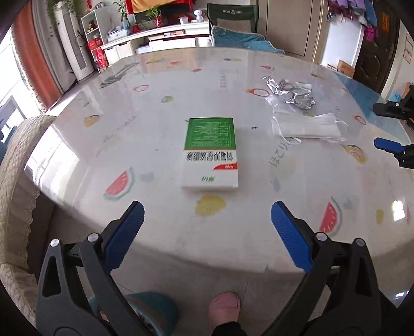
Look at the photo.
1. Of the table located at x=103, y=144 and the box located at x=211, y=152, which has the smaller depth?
the box
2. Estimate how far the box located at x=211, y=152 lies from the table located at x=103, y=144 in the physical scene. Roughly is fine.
205 millimeters
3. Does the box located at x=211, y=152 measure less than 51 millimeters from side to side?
no
